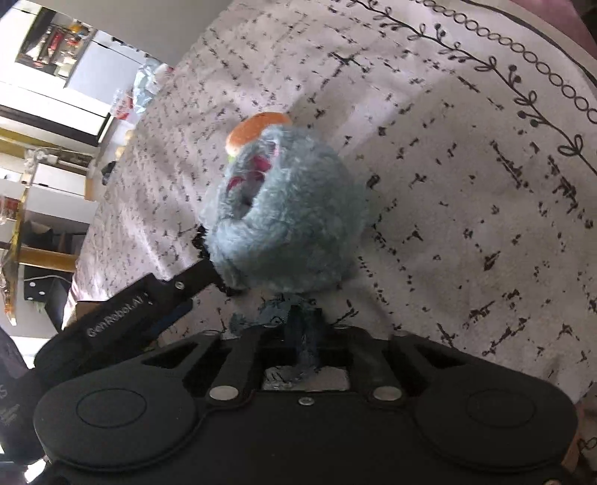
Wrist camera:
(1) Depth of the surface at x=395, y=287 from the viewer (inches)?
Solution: It's about 5.6 in away.
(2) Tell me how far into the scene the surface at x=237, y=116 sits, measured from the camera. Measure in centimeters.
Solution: About 24.5 cm from the camera.
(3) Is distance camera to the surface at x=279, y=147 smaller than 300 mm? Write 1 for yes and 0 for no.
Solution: 1
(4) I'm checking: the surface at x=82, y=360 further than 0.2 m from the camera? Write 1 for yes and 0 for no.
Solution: 0
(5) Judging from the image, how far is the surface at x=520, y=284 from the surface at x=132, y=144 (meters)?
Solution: ~0.558 m
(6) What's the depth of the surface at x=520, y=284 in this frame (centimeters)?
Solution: The depth is 10.3 cm.
